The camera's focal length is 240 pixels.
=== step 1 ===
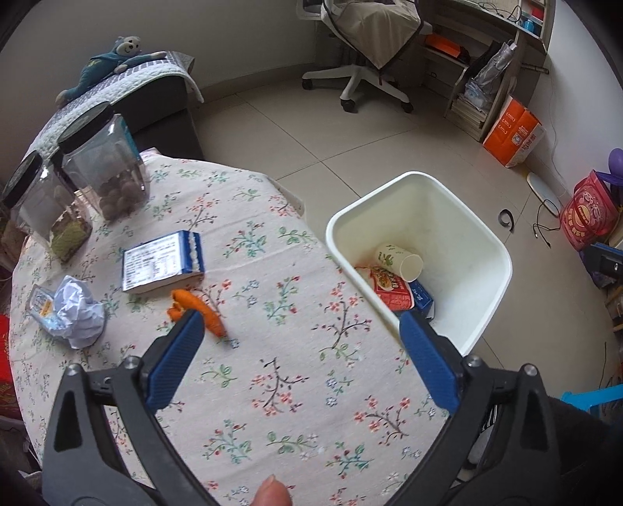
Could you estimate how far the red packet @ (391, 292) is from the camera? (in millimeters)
399
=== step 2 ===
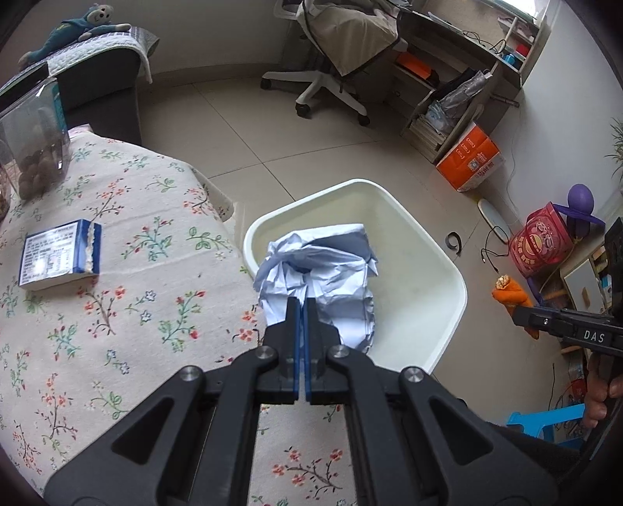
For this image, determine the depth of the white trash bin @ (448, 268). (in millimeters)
276
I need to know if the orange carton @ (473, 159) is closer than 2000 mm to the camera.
yes
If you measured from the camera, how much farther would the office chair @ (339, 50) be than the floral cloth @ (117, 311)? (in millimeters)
477
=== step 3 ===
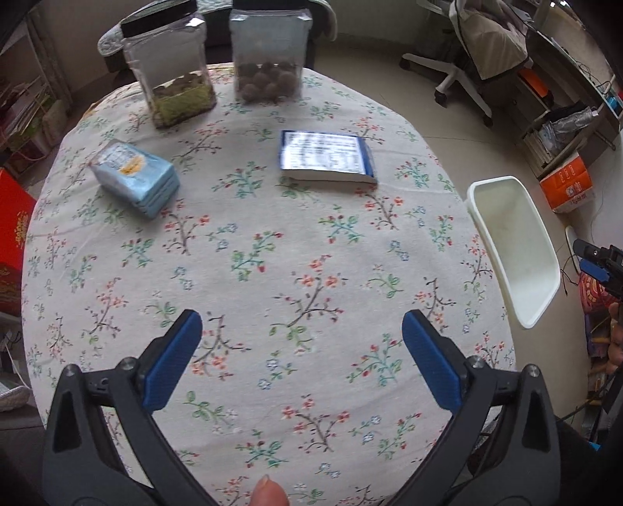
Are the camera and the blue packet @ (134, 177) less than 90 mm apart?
no
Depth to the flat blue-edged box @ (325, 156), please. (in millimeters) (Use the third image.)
230
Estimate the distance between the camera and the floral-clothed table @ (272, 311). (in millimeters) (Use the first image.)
225
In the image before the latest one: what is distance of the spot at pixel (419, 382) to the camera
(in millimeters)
61
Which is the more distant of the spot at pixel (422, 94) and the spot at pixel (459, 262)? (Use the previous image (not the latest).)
spot at pixel (422, 94)
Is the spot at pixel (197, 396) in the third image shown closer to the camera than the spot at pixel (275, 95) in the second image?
yes
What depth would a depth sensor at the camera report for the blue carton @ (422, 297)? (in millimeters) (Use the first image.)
437
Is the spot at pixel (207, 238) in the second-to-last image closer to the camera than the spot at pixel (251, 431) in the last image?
no
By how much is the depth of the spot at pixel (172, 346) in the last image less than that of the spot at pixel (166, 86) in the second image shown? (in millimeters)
765
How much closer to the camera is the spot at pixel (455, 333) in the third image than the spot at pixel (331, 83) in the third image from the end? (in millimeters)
888
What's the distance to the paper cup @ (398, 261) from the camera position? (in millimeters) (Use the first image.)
399
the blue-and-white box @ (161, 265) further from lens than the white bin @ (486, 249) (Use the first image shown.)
no
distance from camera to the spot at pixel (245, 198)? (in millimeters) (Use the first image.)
300
